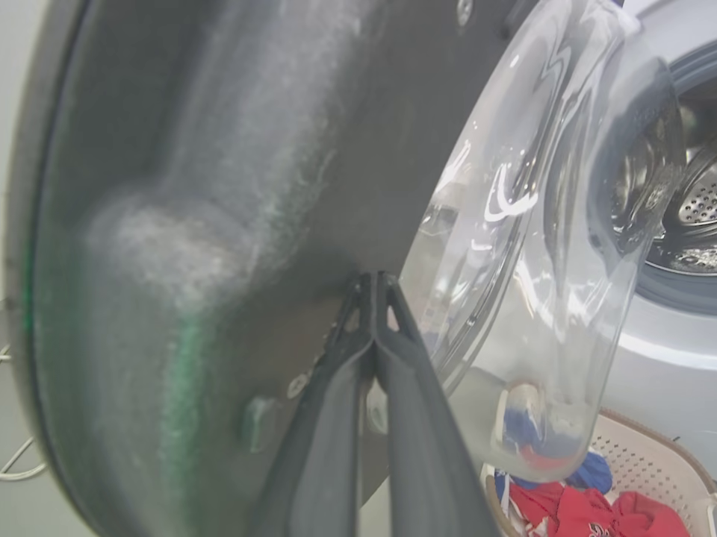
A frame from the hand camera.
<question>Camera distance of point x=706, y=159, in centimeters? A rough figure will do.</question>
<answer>Point x=706, y=159 sits 62 cm from the camera.</answer>
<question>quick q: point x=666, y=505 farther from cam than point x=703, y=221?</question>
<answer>no</answer>
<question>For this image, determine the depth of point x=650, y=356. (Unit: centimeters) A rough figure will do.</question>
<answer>Point x=650, y=356 lies at roughly 49 cm from the camera.</answer>
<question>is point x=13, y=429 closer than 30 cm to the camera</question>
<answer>no</answer>
